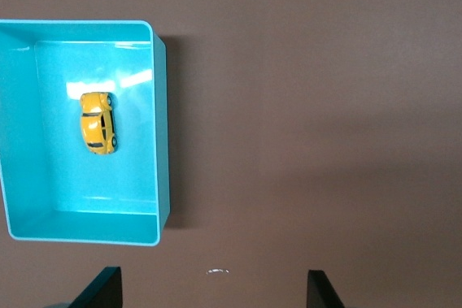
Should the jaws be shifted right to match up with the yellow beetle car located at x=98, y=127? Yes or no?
No
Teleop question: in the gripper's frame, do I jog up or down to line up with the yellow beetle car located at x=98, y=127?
Move up.
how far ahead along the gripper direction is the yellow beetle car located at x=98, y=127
Around 35.8 centimeters to go.
